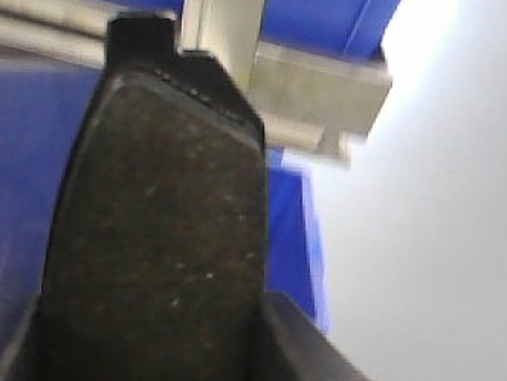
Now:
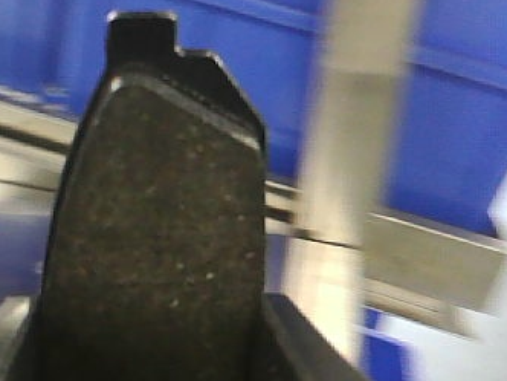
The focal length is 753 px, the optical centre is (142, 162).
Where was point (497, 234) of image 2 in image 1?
[385, 59]
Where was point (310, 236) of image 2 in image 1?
hidden
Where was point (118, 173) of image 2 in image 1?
moved
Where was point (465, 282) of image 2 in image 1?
[352, 109]
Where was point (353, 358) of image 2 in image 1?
hidden
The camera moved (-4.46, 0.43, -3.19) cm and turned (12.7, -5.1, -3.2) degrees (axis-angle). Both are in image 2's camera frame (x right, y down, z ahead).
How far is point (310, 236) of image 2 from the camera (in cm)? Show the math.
Match in image 1: hidden, so can't triangulate
Estimated depth ≈ 66.0 cm
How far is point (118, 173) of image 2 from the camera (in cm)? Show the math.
Match in image 1: it moved, so can't triangulate
Estimated depth ≈ 11.4 cm
